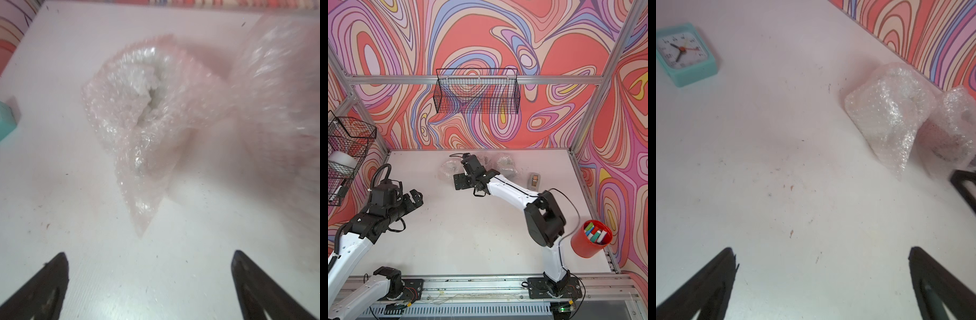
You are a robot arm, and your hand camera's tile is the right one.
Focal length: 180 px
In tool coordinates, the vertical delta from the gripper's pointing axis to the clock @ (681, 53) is 0.096 metres up.
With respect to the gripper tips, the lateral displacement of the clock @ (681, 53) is 0.184 metres to the left.
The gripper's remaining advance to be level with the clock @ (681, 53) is 0.207 metres.
